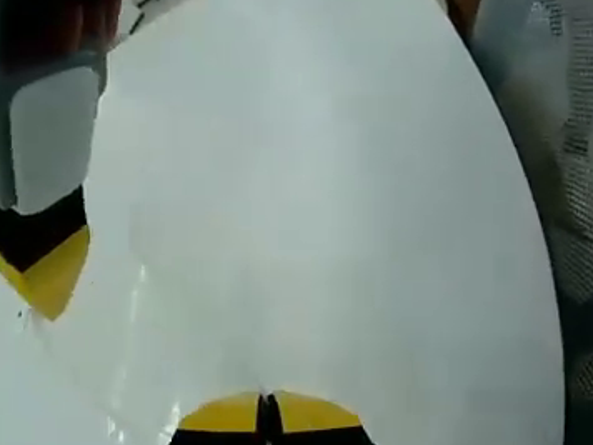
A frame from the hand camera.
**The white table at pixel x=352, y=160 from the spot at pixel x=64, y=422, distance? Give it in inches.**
About 15.3 in.

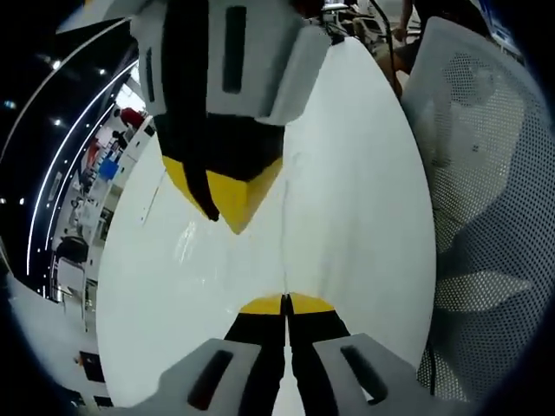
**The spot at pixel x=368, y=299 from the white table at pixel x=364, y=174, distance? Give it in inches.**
About 5.3 in.

